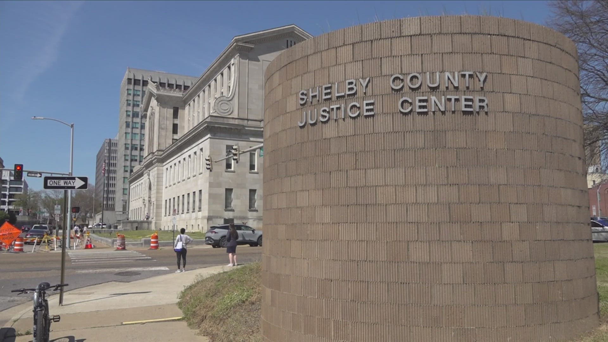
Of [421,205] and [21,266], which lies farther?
[21,266]

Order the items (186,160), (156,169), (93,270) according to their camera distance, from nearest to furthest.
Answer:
1. (93,270)
2. (186,160)
3. (156,169)

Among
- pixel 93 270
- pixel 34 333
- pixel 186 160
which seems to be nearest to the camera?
pixel 34 333

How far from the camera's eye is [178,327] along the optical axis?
28.9 ft

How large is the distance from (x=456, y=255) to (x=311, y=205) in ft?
5.85

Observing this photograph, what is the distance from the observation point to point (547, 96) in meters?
5.89

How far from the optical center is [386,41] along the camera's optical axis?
5883mm

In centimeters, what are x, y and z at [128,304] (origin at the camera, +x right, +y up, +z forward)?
(-383, -291, 1104)

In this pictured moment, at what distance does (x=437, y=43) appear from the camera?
18.8ft

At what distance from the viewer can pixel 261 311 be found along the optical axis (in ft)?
23.7

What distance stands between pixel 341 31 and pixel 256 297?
4942 millimetres

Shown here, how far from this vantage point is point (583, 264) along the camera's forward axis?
5945 millimetres

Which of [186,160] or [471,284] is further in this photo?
[186,160]

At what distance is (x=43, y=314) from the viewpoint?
23.9ft

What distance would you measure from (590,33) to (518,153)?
1887 centimetres

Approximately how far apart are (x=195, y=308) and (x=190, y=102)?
67.4m

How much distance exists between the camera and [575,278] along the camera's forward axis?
19.0ft

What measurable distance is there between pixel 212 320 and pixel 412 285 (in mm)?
4313

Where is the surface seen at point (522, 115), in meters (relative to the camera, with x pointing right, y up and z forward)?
(2.45, 0.62, 5.69)

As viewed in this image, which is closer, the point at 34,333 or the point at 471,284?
the point at 471,284

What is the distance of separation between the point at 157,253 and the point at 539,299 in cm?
2401

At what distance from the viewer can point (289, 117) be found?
6.63m

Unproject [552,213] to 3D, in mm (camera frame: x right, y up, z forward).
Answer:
(2788, -475, 5691)
